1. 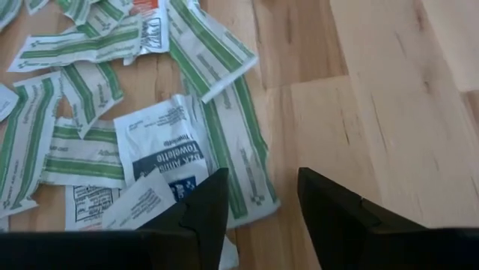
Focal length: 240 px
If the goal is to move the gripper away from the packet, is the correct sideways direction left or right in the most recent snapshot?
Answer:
Right.
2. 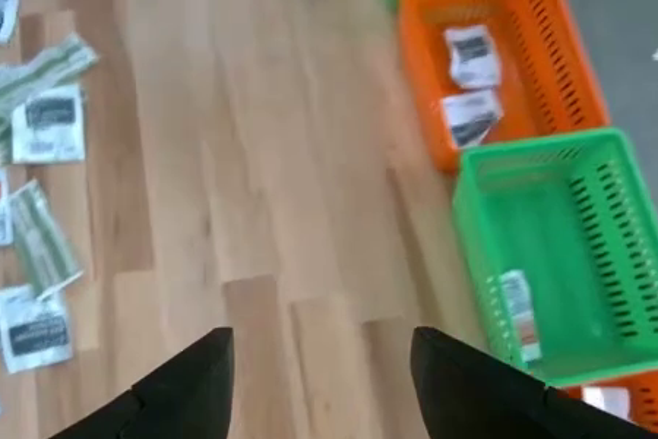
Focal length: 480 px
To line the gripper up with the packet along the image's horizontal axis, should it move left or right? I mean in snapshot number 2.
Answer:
Left.
